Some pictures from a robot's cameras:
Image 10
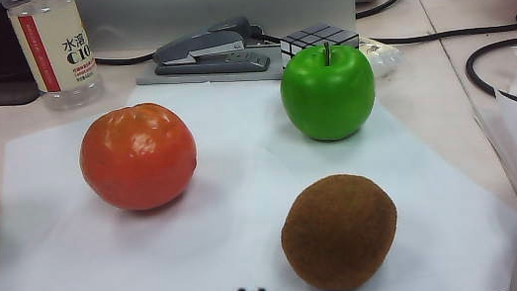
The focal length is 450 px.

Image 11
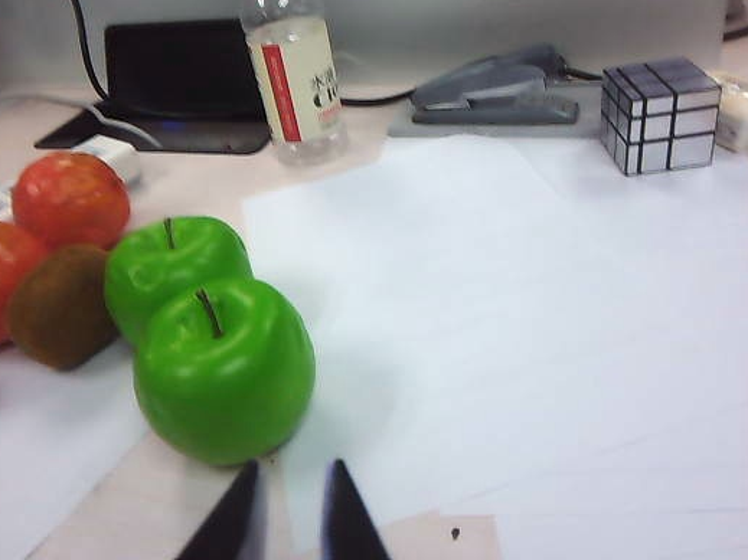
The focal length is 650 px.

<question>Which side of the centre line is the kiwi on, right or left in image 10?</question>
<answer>Right.</answer>
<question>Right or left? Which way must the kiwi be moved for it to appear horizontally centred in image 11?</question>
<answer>Right.</answer>
